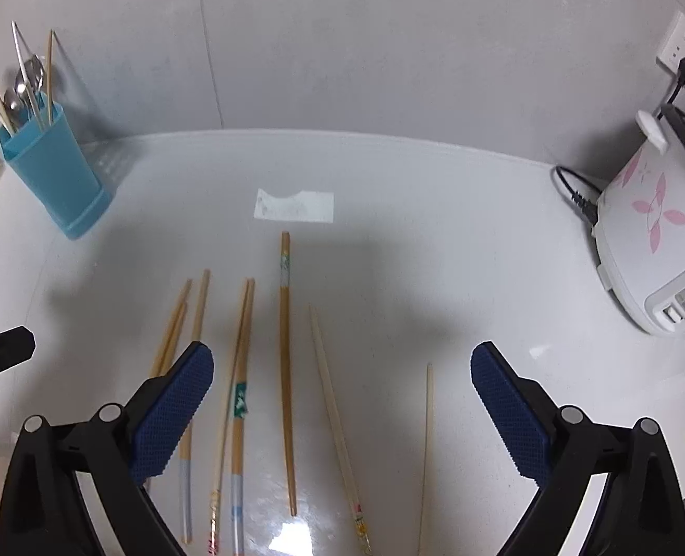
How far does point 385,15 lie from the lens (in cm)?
22.2

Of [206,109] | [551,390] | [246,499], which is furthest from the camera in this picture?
[206,109]

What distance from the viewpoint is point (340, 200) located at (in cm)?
31.5

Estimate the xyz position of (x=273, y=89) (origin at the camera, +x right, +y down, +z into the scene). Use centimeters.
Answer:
(-7.6, -20.5, 30.2)

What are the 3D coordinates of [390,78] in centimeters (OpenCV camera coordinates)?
(5.0, -20.9, 28.9)

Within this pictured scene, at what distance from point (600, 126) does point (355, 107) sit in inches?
13.44

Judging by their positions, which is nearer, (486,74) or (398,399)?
(398,399)

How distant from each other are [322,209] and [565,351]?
0.286 m

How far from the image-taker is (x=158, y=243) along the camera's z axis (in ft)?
0.914

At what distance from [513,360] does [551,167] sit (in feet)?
1.004

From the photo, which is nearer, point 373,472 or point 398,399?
point 373,472

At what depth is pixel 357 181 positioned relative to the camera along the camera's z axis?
33.0cm

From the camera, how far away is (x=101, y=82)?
25.3cm

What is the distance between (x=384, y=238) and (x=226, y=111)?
9.39 inches

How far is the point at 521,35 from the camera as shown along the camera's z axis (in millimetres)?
217

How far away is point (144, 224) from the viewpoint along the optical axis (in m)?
0.287

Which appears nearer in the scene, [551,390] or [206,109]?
[551,390]

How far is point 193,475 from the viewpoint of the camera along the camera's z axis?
19.4 cm

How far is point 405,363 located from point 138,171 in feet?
1.191

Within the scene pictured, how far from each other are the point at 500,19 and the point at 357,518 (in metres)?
0.451

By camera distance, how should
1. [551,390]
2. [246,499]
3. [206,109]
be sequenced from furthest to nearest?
1. [206,109]
2. [551,390]
3. [246,499]

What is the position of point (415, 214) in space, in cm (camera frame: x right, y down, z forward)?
(7.4, -6.4, 31.6)

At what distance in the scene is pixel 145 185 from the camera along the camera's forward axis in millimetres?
309
